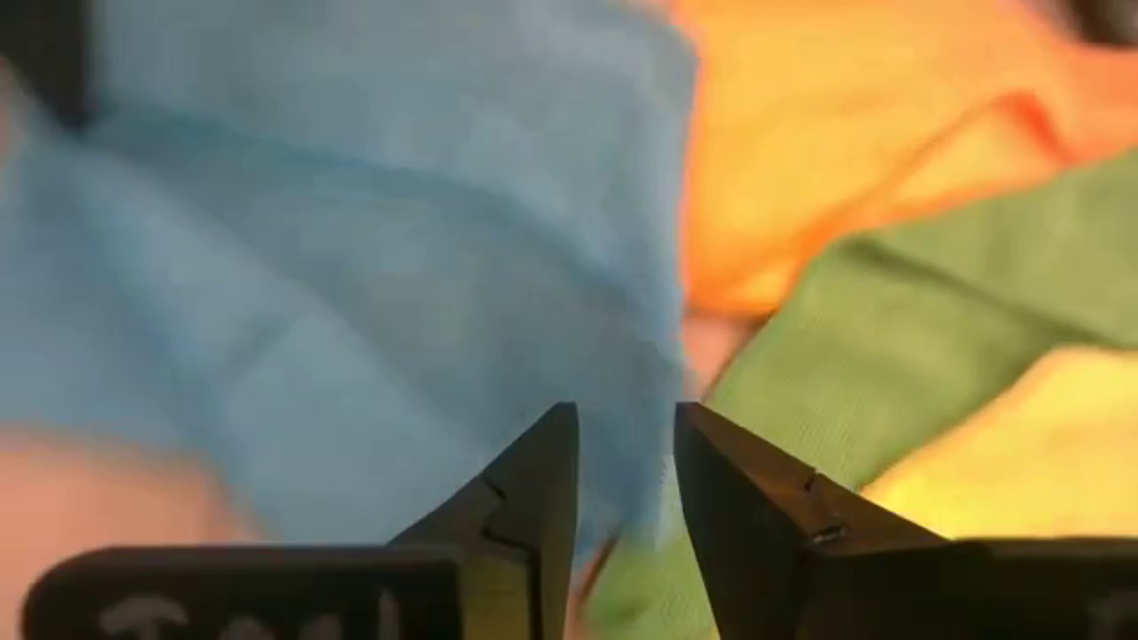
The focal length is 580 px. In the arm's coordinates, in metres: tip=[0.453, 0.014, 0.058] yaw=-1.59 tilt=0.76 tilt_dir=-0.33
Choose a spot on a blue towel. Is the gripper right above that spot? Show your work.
Blue towel: pixel (338, 249)
Where the gripper would land: (536, 464)
Offset right in the picture ≈ -0.064 m
Offset up in the picture ≈ 0.063 m
Picture right, in the arm's axes = (cos(yaw), sin(yaw)) = (cos(-1.59), sin(-1.59)) = (-0.019, -1.000)
Picture up, in the arm's axes = (-sin(yaw), cos(yaw)) = (1.000, -0.019)
Move = offset right × picture right + offset up × picture up = -0.064 × (-0.019, -1.000) + 0.063 × (1.000, -0.019) = (0.064, 0.063) m
Goal = tip + move = (0.453, 0.014) + (0.064, 0.063) = (0.517, 0.077) m
Distance to move = √(0.064² + 0.063²) = 0.090 m
Lined up (within 0.02 m)? 0.090 ≥ 0.02, so no
